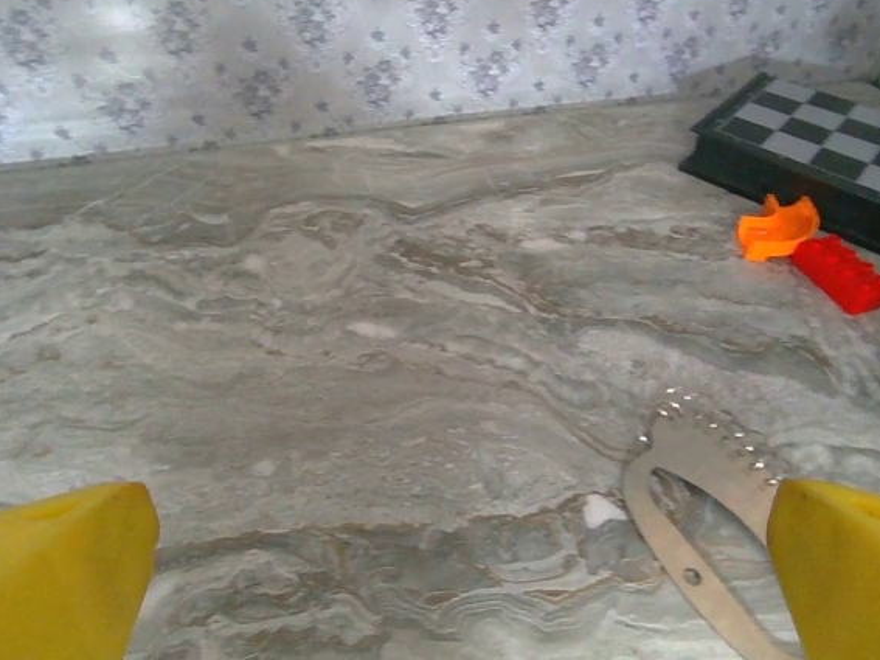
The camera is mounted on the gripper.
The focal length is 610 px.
the red block near 852,283 lateral offset from jaws - Right 282mm.
gripper advance to level with the red block near 852,283 - 326mm.
